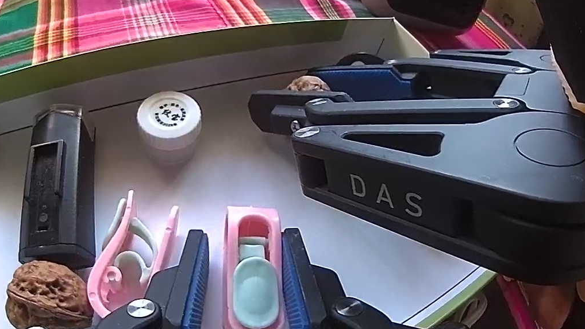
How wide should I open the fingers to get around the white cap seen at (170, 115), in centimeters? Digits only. 2.5
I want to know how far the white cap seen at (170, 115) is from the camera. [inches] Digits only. 5.6
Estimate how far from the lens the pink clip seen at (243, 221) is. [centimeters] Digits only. 11.6
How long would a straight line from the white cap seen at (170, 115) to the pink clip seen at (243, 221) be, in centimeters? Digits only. 5.4
